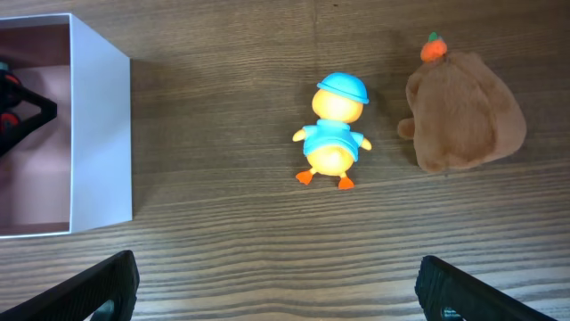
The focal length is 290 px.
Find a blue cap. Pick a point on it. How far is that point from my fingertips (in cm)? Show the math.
Where the fingertips would meet: at (281, 265), depth ≈ 9.5 cm
Blue cap: at (341, 83), depth ≈ 27.8 cm
Ahead = object depth - fingertip depth = 27.8 - 9.5 = 18.3 cm
Right of the fingertips ≈ 5.7 cm
Down from the fingertips ≈ -10.8 cm
Distance = √(ahead² + right² + down²) = √(18.3² + 5.7² + (-10.8)²) = 22.0 cm
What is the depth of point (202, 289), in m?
0.313
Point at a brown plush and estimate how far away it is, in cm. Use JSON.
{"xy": [466, 128], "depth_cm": 24.2}
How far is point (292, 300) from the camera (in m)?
0.309
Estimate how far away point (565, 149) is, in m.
0.311
